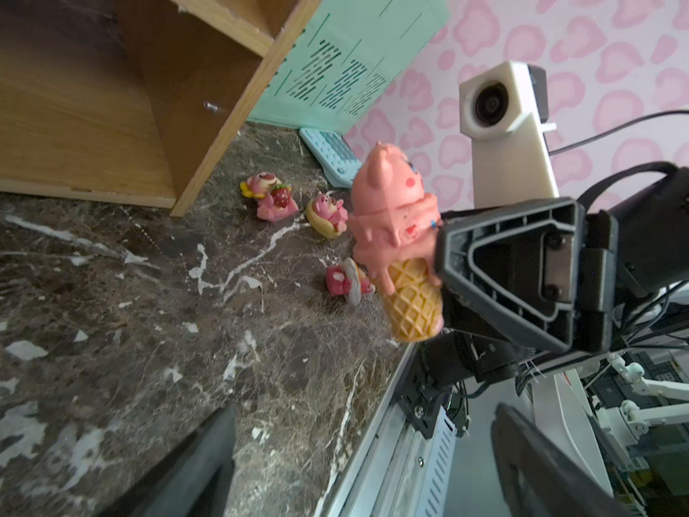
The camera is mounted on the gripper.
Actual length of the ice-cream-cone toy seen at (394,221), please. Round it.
3 inches
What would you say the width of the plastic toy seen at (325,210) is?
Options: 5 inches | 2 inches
2 inches
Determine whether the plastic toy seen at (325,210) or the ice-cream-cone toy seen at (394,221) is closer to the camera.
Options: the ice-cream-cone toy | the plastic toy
the ice-cream-cone toy
